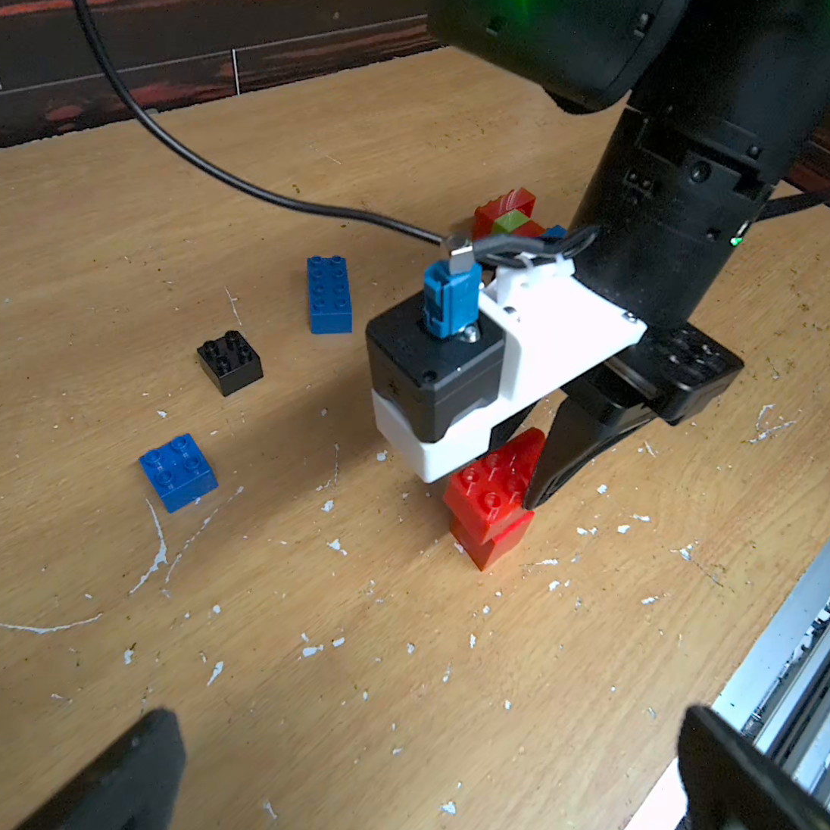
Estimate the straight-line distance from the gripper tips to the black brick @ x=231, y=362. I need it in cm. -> 30.3 cm
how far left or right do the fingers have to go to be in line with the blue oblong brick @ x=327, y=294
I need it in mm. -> left 68 mm
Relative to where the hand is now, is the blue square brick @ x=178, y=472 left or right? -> left
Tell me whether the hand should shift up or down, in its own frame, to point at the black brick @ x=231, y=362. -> down
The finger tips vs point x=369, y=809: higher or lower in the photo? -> higher
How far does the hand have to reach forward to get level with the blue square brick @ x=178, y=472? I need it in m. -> 0.199 m
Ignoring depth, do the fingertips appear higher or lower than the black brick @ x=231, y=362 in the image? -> lower
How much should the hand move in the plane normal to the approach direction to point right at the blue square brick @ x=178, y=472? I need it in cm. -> left 14.0 cm, down 6.4 cm
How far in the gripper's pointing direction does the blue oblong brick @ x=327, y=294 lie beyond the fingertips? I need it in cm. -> 34.0 cm
